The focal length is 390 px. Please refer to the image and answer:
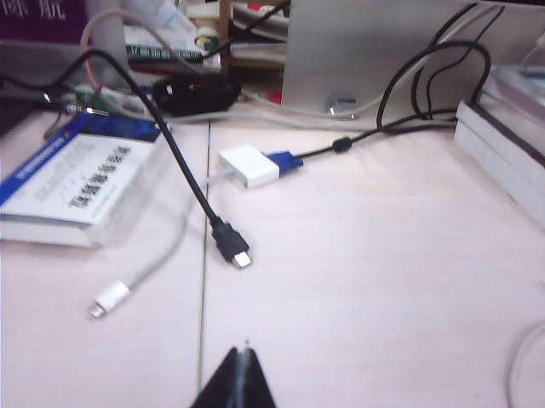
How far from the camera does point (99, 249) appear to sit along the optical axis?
296 millimetres

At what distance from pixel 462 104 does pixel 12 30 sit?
21.74 inches

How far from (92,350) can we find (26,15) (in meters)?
0.400

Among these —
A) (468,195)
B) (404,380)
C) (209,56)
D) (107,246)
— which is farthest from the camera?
(209,56)

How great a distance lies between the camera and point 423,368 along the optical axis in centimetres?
24.1

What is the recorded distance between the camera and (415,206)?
0.387 meters

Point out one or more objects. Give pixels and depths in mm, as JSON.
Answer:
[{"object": "white adapter", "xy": [249, 166], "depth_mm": 391}, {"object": "black plug", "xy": [232, 246], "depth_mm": 294}, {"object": "box", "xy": [81, 182], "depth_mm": 326}]

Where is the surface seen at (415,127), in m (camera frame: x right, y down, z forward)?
(0.188, -0.109, 0.539)

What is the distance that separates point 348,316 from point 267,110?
1.172 ft

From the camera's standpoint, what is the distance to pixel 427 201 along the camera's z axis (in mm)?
399

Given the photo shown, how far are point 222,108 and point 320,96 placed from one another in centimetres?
13.9

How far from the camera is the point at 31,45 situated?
45.2 centimetres

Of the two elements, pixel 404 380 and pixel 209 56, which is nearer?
pixel 404 380

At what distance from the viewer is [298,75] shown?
0.521 meters

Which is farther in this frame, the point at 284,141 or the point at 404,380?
the point at 284,141

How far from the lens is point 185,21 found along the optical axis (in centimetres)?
57.3

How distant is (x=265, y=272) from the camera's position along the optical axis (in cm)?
29.4

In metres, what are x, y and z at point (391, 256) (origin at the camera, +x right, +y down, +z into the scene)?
(0.093, 0.043, 0.323)
